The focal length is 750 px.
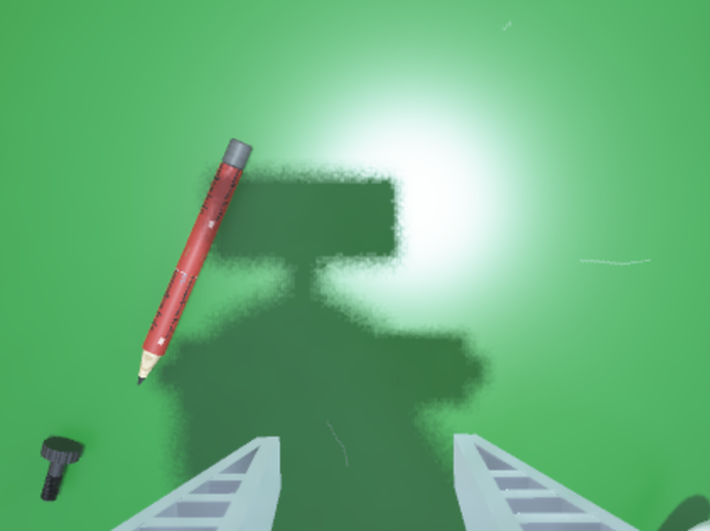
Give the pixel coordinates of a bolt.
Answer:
(59, 459)

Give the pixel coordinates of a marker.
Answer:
[194,255]

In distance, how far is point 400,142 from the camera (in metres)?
0.373

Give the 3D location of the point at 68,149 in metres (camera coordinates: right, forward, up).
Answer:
(-0.146, 0.377, 0.059)

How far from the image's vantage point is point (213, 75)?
37.2 centimetres

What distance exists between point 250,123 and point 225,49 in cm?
3.9

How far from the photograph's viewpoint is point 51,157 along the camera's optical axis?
37.8cm

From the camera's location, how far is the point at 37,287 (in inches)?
15.08

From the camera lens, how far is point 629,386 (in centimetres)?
37.9

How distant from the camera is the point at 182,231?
14.91 inches

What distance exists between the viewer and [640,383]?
379mm

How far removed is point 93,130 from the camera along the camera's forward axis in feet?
1.233

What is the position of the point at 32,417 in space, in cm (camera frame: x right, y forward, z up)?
(-16.6, 38.8, -7.8)
